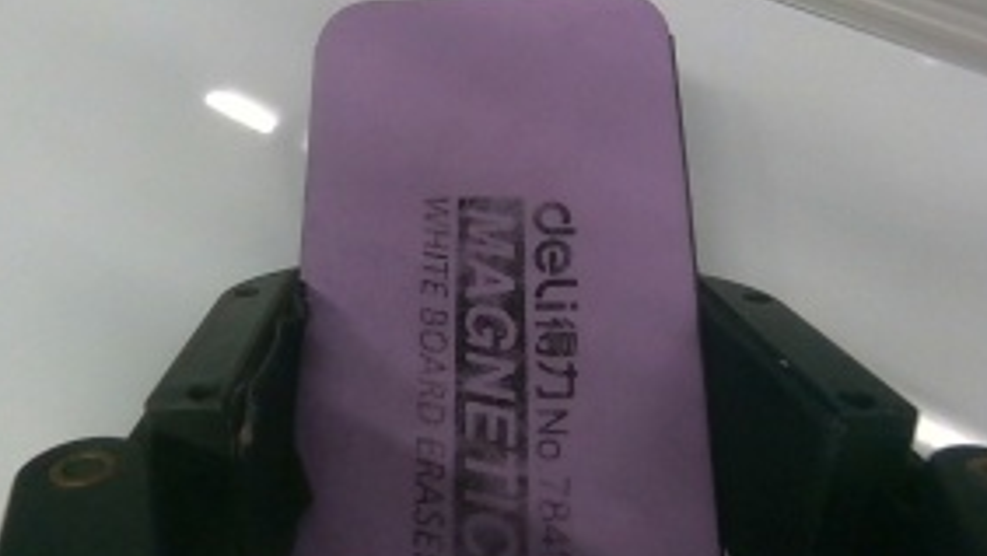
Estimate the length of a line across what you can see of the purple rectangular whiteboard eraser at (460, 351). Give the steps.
Physical size ≈ 4.4 cm
Edges: (306, 351), (698, 351)
Size in pixels = 698 − 306 = 392 px
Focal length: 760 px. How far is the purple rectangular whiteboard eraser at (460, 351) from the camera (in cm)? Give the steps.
Distance from the camera = focal length × physical size / size in pixels = 760 × 4.4 / 392 = 8.5 cm
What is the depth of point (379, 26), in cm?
9.7
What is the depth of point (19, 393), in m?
0.13
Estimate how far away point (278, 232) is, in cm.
13.1
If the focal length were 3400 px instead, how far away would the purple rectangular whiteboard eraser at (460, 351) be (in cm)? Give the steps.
Distance from the camera = focal length × physical size / size in pixels = 3400 × 4.4 / 392 = 38.2 cm
